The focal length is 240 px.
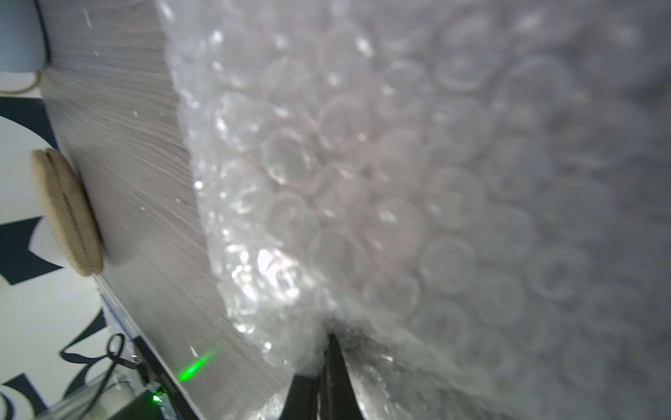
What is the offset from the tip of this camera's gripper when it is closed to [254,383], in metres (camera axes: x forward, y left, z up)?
(0.061, 0.048, -0.056)

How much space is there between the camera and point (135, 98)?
13.8cm

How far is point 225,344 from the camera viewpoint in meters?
0.167

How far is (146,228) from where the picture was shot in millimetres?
197

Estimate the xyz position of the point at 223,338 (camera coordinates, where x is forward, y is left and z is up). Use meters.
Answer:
(0.166, 0.072, -0.084)

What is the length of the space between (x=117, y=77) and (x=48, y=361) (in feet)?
1.924

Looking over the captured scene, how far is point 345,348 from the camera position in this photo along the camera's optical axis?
0.274 feet

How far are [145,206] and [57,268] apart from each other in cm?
40.1

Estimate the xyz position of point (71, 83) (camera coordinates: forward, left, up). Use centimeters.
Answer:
(20.0, 21.7, 10.2)

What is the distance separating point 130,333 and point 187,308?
31.4cm

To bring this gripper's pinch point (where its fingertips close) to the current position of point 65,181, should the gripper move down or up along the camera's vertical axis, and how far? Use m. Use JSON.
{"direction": "up", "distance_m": 0.084}

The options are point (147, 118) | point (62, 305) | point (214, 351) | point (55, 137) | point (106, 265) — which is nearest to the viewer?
point (147, 118)

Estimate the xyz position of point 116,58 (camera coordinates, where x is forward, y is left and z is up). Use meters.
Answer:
(0.137, 0.122, 0.083)

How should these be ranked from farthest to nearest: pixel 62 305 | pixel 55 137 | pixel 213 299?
1. pixel 62 305
2. pixel 55 137
3. pixel 213 299

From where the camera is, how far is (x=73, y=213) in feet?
0.931

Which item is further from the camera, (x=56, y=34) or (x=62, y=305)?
(x=62, y=305)

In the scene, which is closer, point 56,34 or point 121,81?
point 121,81

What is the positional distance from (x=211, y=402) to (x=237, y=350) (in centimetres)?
12.9

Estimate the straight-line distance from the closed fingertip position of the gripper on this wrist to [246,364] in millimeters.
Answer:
92

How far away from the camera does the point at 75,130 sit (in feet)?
0.815

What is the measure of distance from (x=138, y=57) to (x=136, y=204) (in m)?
0.117

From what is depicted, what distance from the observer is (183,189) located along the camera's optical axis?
0.444ft

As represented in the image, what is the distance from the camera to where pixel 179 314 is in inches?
8.37

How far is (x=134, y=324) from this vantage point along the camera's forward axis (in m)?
0.359

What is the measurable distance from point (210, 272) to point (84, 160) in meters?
0.242

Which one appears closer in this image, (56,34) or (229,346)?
(229,346)
